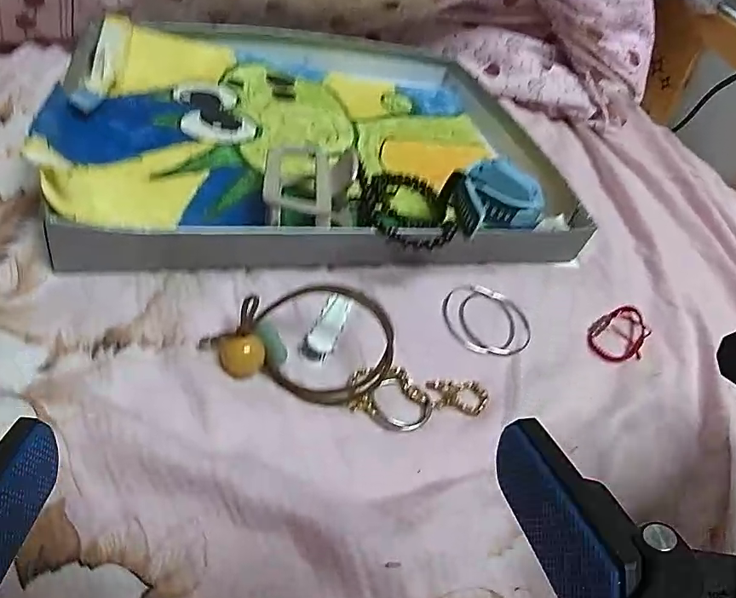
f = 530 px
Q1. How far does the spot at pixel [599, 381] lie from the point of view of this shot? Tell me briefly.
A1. Roughly 11.3 inches.

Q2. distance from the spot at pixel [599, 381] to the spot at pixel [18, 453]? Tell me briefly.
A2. About 11.5 inches.

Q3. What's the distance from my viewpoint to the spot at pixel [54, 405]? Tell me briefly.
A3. Close to 6.9 inches.

